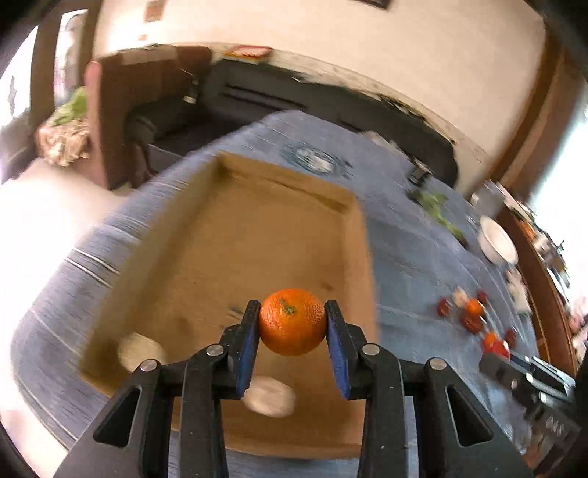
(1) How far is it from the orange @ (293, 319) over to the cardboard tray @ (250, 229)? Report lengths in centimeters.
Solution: roughly 16.1 centimeters
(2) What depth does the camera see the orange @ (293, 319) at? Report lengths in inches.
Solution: Depth: 4.0 inches.
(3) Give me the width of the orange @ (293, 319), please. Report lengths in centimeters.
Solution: Maybe 3.3 centimeters.
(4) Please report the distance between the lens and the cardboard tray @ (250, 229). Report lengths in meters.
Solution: It's 0.246 meters away.
